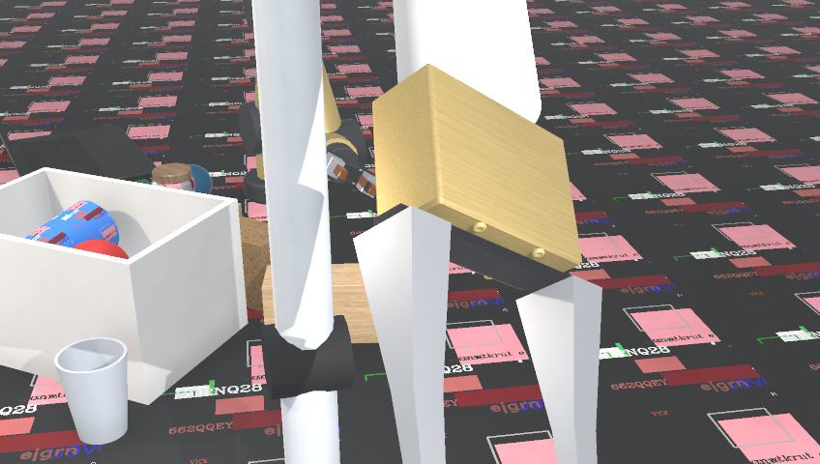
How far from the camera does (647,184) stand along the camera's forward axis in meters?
1.644

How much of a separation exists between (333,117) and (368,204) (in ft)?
0.617

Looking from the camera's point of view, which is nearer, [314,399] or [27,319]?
[314,399]

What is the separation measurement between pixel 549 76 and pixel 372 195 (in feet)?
3.945

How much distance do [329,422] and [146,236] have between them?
498 mm

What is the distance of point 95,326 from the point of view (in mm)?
1003

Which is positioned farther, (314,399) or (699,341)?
(699,341)

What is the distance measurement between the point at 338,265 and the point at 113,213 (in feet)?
0.992

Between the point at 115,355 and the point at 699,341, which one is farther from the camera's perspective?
the point at 699,341

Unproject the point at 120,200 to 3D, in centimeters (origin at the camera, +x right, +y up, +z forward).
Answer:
(-36.8, 4.0, 118.1)

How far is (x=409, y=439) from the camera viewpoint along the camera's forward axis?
0.291 m

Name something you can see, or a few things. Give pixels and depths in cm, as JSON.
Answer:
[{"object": "cup", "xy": [96, 389], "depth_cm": 91.7}]

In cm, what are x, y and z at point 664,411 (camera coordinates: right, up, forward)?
(27.5, -19.3, 100.1)

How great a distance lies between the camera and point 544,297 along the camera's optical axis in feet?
1.235

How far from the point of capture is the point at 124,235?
1.201 metres

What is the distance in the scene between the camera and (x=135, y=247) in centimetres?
120.1

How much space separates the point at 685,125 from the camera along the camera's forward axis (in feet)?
6.467

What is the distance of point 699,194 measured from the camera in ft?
5.232
